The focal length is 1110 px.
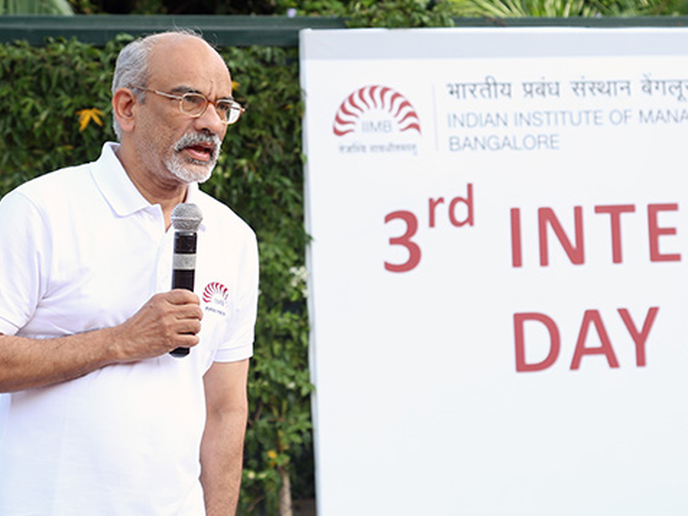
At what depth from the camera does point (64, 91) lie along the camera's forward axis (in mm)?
4345

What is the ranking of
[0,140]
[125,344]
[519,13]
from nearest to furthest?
[125,344] < [0,140] < [519,13]

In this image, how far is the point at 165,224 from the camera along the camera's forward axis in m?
2.24

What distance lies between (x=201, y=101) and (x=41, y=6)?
4.20 metres

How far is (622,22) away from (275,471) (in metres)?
2.34

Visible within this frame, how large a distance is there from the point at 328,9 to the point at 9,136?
3.26m

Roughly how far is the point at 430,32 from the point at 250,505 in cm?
202

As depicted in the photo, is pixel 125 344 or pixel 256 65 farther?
pixel 256 65

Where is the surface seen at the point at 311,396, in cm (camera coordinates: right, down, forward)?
(-13, 54, 435)

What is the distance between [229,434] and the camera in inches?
94.2

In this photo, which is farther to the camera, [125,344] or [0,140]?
[0,140]

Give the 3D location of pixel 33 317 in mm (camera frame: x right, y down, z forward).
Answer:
(-583, 111, 2081)

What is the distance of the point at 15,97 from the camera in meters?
4.32

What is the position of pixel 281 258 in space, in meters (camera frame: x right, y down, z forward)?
(-0.25, 0.00, 4.35)

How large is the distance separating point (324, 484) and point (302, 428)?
0.79 feet

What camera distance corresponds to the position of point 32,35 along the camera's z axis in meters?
4.38

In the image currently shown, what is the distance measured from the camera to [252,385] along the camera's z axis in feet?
14.4

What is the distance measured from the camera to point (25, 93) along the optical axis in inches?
171

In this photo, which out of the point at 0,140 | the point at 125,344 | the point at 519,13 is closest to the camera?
the point at 125,344

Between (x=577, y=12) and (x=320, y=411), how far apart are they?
4310 millimetres

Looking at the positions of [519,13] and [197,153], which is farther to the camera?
[519,13]

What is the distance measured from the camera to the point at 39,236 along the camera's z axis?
6.70 feet

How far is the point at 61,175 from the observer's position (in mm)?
2179
